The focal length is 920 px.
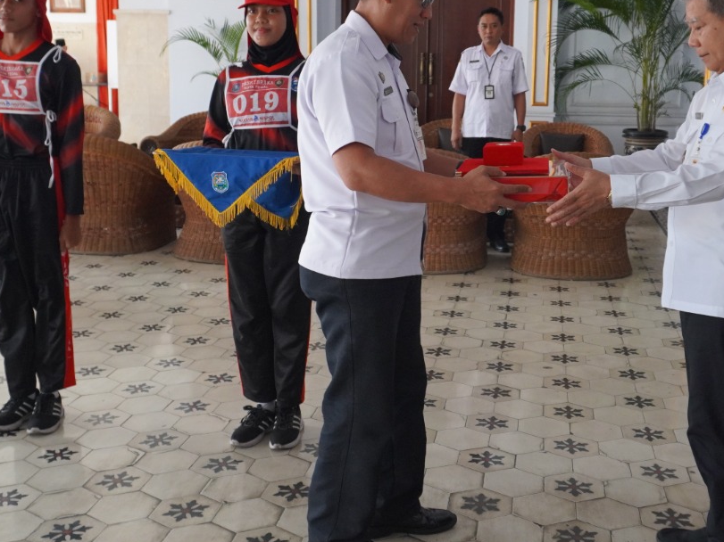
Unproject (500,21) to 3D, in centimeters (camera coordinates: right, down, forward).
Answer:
(89, -161, 578)

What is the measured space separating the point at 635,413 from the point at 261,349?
4.68 feet

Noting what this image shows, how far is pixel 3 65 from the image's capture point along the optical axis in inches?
119

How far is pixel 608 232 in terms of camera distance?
5362 millimetres

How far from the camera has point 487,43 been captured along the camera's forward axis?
19.0ft

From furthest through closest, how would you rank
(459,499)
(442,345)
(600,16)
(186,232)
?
(600,16) → (186,232) → (442,345) → (459,499)

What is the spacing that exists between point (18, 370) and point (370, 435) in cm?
162

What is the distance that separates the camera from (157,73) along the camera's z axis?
9.48m

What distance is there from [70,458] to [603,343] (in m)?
2.39

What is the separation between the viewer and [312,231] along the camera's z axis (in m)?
2.21

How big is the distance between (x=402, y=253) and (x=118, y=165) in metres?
4.07

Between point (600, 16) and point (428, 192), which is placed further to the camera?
point (600, 16)

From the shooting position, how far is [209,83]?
932cm

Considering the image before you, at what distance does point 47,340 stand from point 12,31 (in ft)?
3.43

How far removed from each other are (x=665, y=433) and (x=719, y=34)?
1.66 meters

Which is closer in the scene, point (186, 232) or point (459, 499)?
point (459, 499)

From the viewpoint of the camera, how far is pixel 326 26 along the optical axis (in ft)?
28.8

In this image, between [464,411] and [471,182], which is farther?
[464,411]

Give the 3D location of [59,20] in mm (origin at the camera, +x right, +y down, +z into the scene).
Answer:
(-4775, -3999, 14892)

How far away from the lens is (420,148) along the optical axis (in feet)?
7.39

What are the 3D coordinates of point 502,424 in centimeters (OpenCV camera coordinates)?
(51, 56, 333)

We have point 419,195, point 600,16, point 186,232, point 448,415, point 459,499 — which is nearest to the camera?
point 419,195

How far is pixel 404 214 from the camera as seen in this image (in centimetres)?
216
